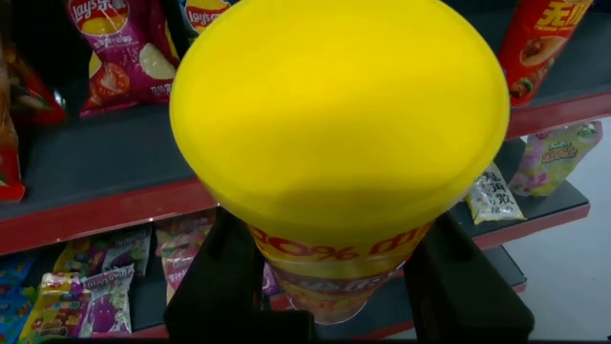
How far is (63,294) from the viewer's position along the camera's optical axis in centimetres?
67.6

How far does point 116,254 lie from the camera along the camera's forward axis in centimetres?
74.0

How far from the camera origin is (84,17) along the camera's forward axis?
39.9cm

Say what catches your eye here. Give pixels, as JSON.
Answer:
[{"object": "yellow-lidded can", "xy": [340, 124]}]

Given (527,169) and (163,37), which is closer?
(163,37)

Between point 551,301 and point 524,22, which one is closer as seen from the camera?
point 524,22

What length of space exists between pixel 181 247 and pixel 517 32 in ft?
2.383

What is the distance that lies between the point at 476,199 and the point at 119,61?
32.47 inches

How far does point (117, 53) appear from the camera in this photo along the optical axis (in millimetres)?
410

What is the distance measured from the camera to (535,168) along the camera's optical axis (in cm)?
77.6

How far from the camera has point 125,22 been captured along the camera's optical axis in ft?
1.338

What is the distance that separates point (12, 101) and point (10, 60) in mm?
56

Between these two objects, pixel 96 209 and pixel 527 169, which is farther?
pixel 527 169

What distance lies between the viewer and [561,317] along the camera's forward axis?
1104 mm

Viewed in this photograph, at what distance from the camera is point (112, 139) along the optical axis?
0.409 metres

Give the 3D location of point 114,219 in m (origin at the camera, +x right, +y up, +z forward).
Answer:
(-0.219, -0.045, 0.351)

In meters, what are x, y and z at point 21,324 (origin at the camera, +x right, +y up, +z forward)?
(-0.602, -0.303, 0.653)

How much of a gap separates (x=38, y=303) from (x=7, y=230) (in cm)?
47.2
